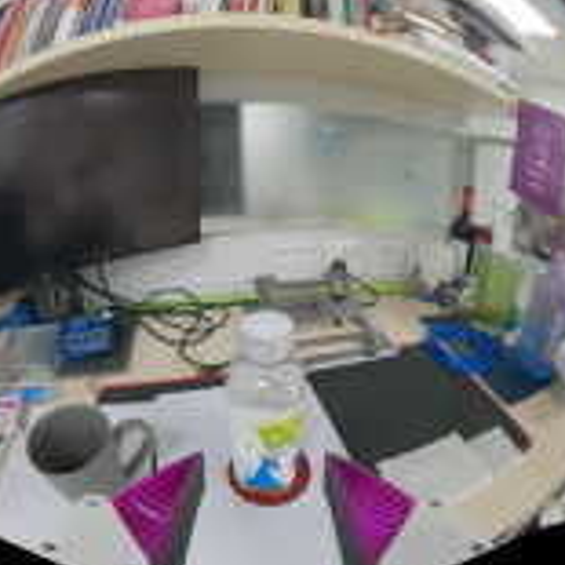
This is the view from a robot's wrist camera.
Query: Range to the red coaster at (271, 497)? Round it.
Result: 25cm
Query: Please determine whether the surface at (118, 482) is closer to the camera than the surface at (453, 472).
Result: yes
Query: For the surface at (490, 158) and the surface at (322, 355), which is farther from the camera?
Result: the surface at (490, 158)
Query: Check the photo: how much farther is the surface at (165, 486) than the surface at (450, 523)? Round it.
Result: 3cm
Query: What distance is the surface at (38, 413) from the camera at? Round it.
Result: 32cm
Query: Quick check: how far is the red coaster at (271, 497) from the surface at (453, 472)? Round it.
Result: 21cm
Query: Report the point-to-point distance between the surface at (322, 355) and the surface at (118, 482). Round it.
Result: 34cm
